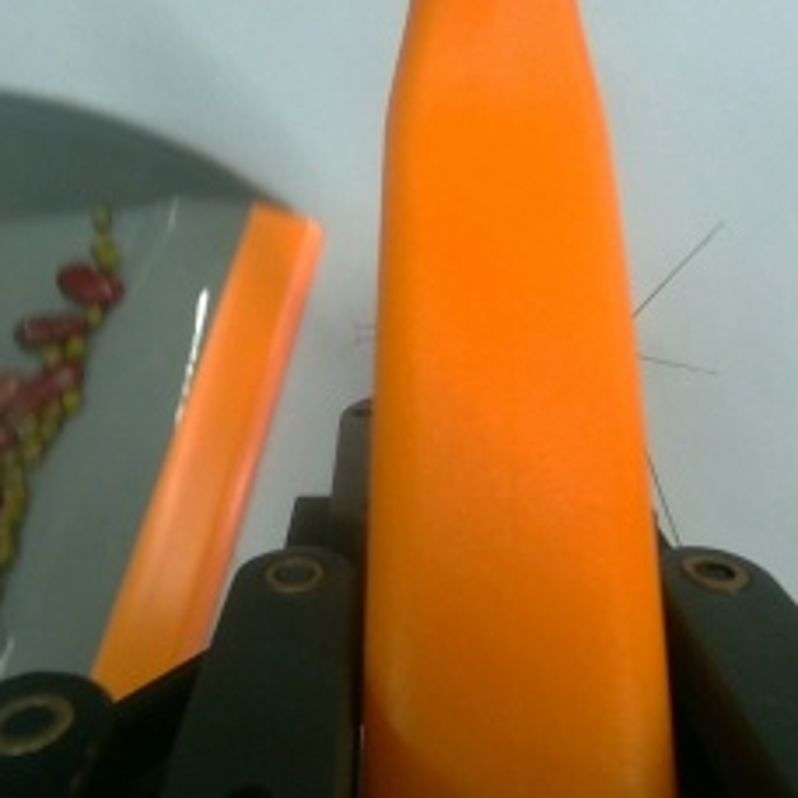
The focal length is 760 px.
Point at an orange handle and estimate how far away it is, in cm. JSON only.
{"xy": [519, 701], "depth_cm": 6.4}
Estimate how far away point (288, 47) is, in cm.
20.2
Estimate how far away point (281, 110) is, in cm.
19.4
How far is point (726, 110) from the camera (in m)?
0.189
